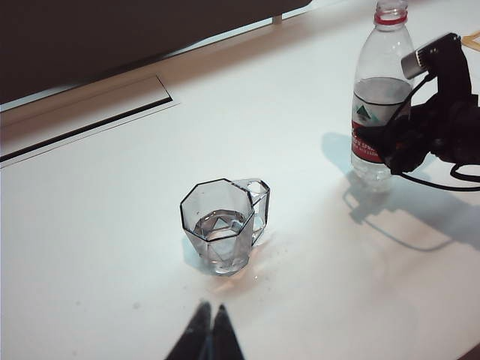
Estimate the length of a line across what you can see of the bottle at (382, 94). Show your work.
True span ≈ 5.5 cm
Opposite edges: (354, 90), (404, 98)
Span in the image = √((404 − 354)² + (98 − 90)²) = 51 px
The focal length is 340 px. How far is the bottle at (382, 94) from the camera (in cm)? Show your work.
Distance from the camera = focal length × true span / span in the image = 340 × 5.5 / 51 = 36.7 cm
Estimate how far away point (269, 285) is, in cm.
41.3
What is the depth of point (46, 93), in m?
0.677
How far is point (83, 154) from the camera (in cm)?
56.7
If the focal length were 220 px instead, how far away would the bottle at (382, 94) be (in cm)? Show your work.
Distance from the camera = focal length × true span / span in the image = 220 × 5.5 / 51 = 23.7 cm
